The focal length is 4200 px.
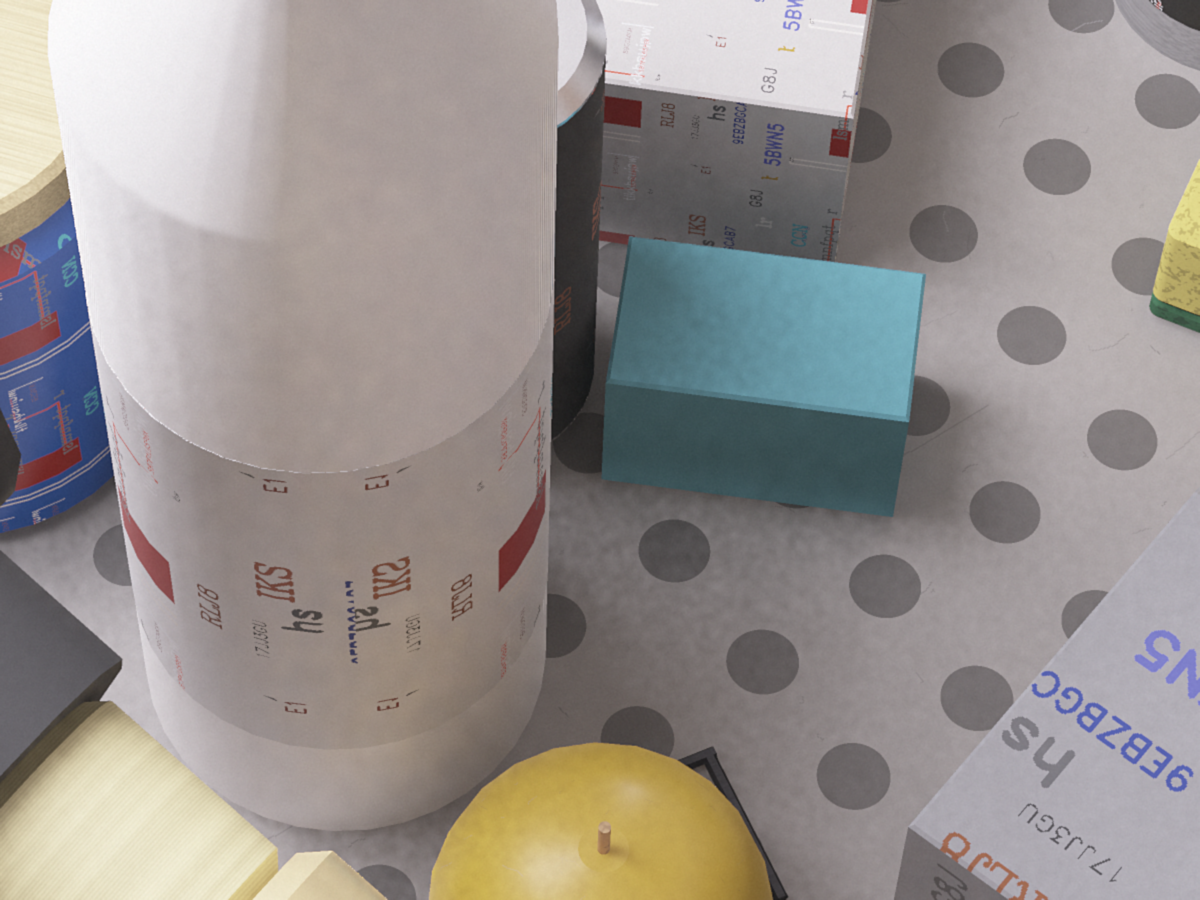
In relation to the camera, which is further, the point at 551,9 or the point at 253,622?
the point at 253,622

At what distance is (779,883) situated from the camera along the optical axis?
89.6cm

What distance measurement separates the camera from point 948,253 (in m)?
0.980

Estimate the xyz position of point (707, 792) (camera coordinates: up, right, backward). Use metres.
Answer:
(-0.069, 0.022, -0.850)

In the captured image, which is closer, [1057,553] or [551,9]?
[551,9]

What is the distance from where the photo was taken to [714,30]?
931 mm

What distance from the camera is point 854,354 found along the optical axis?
3.000 ft

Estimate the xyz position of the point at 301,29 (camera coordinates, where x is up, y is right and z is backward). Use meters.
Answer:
(0.068, -0.048, -0.681)

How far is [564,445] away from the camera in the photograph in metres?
0.952

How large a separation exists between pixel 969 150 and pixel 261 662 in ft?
0.813

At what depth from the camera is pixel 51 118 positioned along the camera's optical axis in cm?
84.4

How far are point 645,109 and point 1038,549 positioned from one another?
0.132m

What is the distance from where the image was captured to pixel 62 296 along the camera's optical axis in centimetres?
86.6

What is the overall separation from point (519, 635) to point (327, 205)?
19.3 centimetres

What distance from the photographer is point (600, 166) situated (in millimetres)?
879

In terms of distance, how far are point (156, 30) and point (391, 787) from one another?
24.4 cm

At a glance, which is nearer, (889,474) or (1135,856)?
(1135,856)
